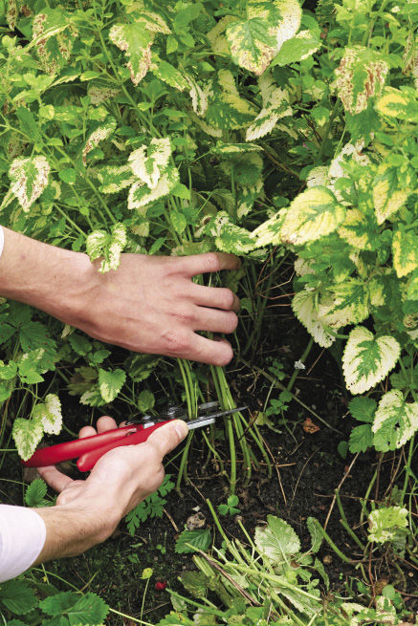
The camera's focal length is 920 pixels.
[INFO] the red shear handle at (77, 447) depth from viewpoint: 74 centimetres
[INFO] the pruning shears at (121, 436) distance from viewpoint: 74 centimetres
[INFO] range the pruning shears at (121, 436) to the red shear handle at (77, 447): 4 centimetres
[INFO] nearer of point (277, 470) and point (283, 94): point (283, 94)
